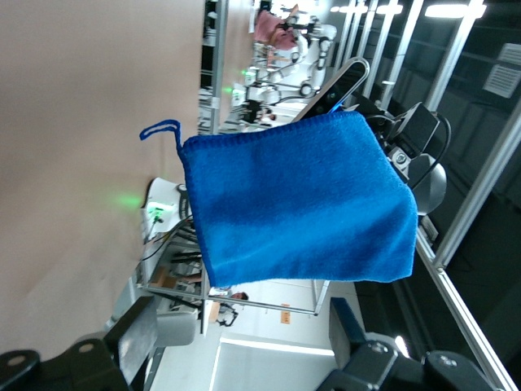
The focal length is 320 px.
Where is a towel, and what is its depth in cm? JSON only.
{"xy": [297, 208], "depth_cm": 26.0}
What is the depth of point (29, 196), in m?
0.52
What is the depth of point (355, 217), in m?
0.27
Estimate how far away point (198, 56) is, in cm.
148.2
